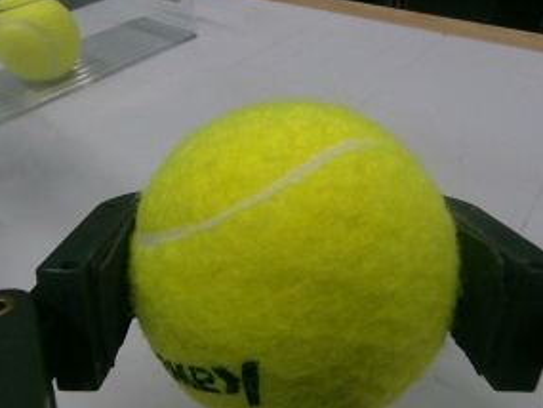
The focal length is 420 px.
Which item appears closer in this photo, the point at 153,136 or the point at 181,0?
the point at 153,136

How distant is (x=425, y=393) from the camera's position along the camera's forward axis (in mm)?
146

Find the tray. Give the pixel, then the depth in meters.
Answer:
(122, 39), 0.341 meters

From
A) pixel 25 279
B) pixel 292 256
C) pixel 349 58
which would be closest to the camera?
pixel 292 256

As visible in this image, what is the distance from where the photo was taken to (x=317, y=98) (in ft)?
0.996

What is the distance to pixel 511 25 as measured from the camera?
1.445 m

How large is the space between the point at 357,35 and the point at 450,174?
20.9cm

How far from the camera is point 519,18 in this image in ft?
4.611

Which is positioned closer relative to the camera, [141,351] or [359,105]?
[141,351]

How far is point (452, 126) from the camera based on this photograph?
0.272 metres

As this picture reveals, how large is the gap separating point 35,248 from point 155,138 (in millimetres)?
105

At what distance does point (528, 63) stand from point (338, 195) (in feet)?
1.187

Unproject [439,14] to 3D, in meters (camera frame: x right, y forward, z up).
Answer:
(0.626, 1.590, 0.711)

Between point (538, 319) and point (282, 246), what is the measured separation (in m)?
0.046

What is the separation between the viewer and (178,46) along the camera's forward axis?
0.384 m

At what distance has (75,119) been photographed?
29.1 cm

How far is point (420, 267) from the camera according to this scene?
0.053 m

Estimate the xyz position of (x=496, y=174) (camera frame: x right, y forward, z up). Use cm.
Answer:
(12.4, 23.5, 1.6)
